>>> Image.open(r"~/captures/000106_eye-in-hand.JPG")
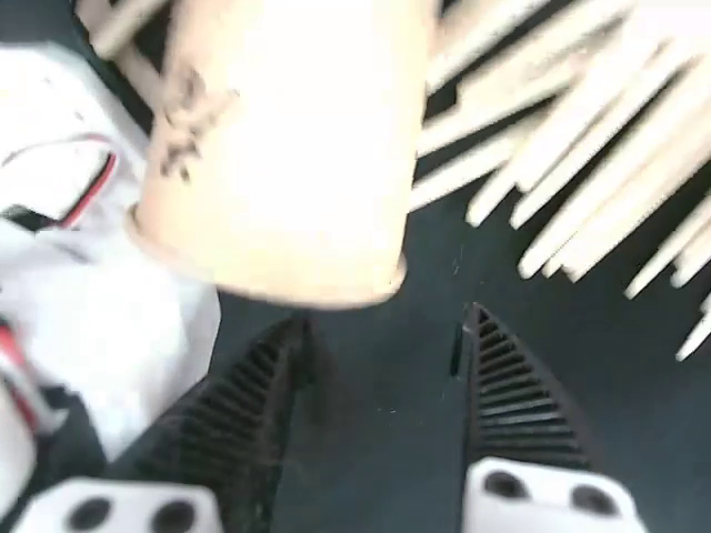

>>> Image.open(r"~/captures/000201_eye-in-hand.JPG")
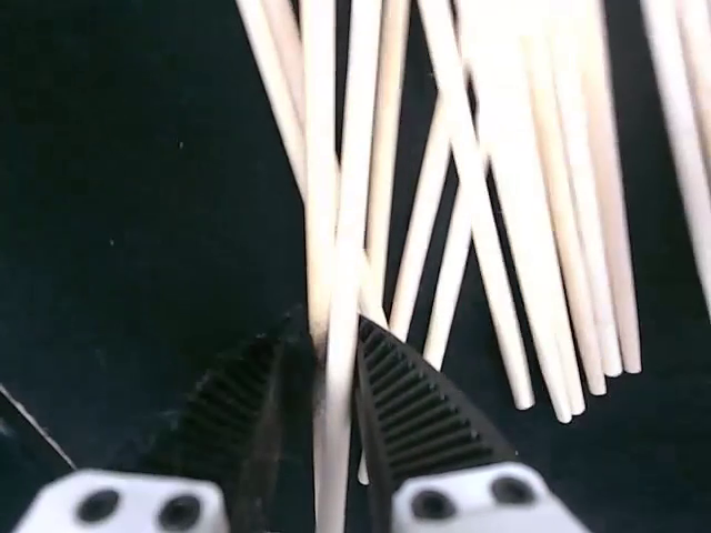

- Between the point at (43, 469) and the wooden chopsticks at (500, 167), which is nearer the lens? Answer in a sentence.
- That's the wooden chopsticks at (500, 167).
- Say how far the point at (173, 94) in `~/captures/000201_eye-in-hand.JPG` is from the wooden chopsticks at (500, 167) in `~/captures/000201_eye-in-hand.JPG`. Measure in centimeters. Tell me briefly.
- ~8.1 cm
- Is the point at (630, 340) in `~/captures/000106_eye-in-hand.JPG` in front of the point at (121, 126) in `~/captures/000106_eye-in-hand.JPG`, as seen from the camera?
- No.
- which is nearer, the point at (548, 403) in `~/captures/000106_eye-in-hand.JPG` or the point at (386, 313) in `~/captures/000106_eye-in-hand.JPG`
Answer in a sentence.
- Pretty sure it's the point at (548, 403) in `~/captures/000106_eye-in-hand.JPG`.
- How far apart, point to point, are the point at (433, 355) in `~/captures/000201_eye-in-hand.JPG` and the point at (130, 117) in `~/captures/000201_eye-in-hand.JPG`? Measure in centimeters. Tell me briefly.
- Looks like 10.3 cm.
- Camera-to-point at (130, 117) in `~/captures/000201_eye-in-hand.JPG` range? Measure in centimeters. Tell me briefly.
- 12.4 cm from the camera.
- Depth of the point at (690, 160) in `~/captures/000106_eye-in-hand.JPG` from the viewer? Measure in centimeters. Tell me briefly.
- Close to 17.6 cm.
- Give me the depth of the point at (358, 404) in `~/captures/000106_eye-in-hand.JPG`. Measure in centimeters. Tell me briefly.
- About 22.3 cm.
